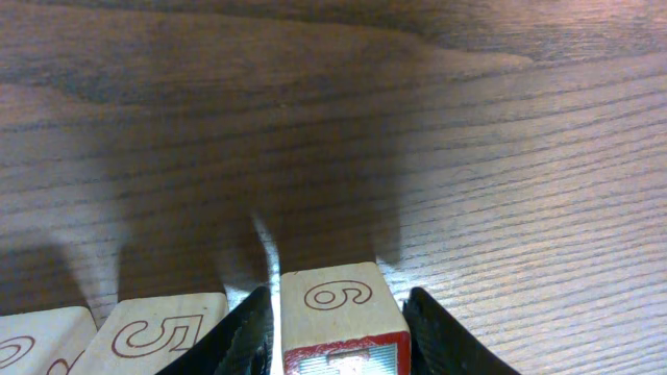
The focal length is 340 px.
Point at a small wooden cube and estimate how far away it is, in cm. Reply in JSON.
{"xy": [346, 331], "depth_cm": 7.7}
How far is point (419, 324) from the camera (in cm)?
7.5
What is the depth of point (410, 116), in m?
0.09
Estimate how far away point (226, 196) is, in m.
0.09
